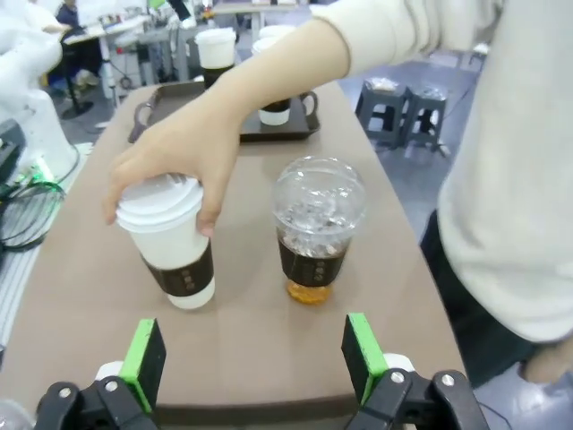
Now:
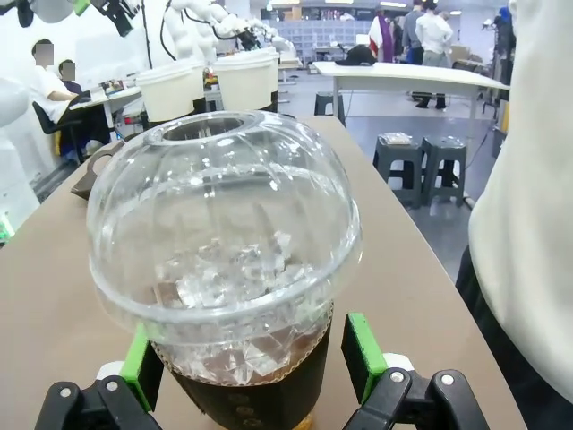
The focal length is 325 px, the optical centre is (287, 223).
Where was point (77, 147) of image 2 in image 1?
[67, 77]
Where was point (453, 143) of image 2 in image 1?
[434, 95]
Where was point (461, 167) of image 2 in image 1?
[439, 117]
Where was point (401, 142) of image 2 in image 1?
[385, 89]
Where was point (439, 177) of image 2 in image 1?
[417, 123]
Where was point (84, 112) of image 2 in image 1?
[78, 44]
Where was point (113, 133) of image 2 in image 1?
[107, 65]
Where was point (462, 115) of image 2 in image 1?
[448, 63]
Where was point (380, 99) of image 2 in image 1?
hidden
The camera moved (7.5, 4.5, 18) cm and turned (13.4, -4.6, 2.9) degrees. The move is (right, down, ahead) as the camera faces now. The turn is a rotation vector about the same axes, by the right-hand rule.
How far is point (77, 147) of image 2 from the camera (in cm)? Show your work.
In image 1: (67, 77)
Lens distortion: too large to triangulate
Depth by eye ≈ 259.9 cm
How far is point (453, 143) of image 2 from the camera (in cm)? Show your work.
In image 1: (434, 95)
Lens distortion: too large to triangulate
Depth by eye ≈ 193.5 cm
